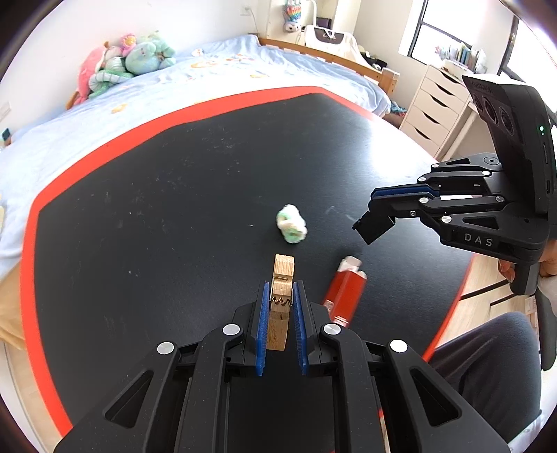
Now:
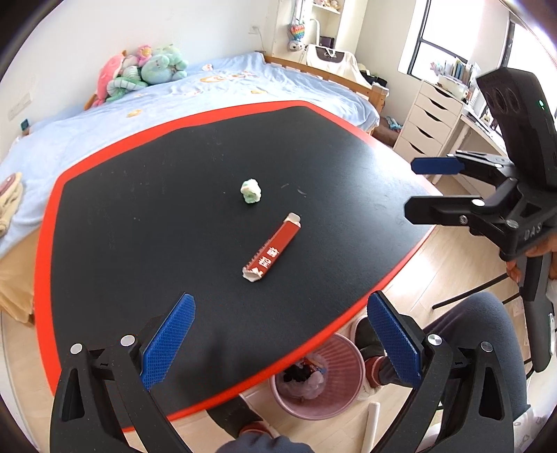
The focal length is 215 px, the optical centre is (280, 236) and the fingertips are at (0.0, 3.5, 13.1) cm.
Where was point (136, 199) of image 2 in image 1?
[129, 236]
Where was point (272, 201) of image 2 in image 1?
[320, 235]
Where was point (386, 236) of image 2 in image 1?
[444, 269]
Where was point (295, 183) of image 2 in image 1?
[341, 206]
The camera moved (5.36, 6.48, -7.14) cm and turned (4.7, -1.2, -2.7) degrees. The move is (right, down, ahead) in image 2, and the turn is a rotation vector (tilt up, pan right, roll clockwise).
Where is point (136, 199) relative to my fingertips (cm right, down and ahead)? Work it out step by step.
In image 1: (129, 236)
Lens distortion: too large to triangulate
Estimated depth ≈ 25.5 cm
Right of the camera ≈ -20.7 cm
Down from the camera ≈ -5.3 cm
Offset = (right, down, depth) - fingertips = (-20.7, -5.3, 25.5) - (0.0, 3.5, 13.1) = (-20.7, -8.8, 12.4) cm
Is that point where the fingertips would close? no
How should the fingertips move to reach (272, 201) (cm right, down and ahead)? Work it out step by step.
In image 1: (320, 235)
Lens distortion: small
Corrected for the turn = (320, 235) rotated by (-4.7, 1.2, 2.7) degrees = (324, 255)
Parallax in y = 255 - 201 = 54 px
Pixels from centre = 255 - 236 = 19 px
Depth = (focal length * move down - pixels from centre * move ahead) / parallax = (215 * 6.48 - 19 * (-7.14)) / 54 = (1393.2 - (-135.66)) / 54 = 1528.86 / 54 = 28.3 cm
Right of the camera = (x - centre x) * depth / focal length = (272 - 280) * 28.3 / 215 = -1.1 cm
Down from the camera = (y - centre y) * depth / focal length = (201 - 236) * 28.3 / 215 = -4.6 cm
Offset = (right, down, depth) - fingertips = (-1.1, -4.6, 28.3) - (0.0, 3.5, 13.1) = (-1.1, -8.1, 15.2) cm
Is that point where the fingertips would close? no
